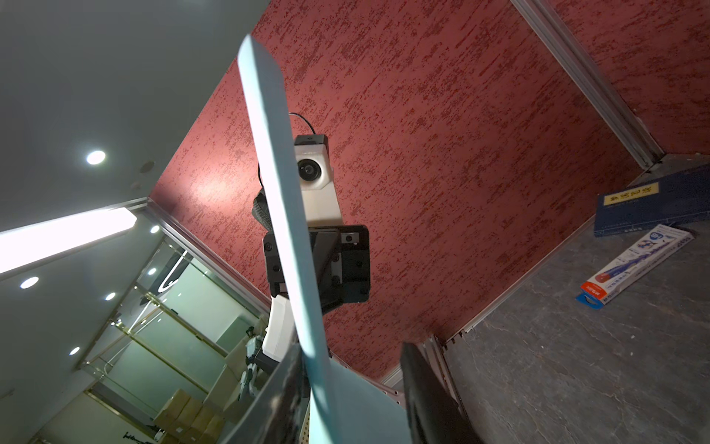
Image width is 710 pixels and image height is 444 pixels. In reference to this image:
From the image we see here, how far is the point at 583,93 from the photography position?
2.022ft

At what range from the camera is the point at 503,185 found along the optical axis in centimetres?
68.3

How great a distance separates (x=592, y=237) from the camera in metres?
0.60

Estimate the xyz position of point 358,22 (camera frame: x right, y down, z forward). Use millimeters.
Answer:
(19, -444, 605)

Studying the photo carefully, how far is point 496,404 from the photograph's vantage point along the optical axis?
53.0 cm

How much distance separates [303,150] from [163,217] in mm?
746

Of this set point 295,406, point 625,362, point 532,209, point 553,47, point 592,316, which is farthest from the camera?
point 532,209

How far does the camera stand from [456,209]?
706 millimetres

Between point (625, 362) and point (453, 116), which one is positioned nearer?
point (625, 362)

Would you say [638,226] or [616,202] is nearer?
[638,226]

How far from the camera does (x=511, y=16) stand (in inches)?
23.04

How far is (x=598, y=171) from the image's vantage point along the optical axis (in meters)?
0.66

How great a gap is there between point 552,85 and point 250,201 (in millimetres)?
843

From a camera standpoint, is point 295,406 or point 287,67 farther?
point 287,67

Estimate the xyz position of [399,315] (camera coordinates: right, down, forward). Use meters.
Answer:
(0.158, 0.293, 0.800)

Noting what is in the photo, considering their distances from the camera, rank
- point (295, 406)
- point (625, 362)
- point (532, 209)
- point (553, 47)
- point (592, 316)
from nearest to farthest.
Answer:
point (295, 406)
point (625, 362)
point (592, 316)
point (553, 47)
point (532, 209)

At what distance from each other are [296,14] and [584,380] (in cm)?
93.0

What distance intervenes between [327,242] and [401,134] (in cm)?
52.5

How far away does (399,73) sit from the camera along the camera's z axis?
628mm

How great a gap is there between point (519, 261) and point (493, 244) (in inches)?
3.72

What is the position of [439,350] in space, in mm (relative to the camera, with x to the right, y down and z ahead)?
(268, 372, 745)

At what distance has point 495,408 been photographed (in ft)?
1.72

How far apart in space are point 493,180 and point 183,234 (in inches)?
35.70
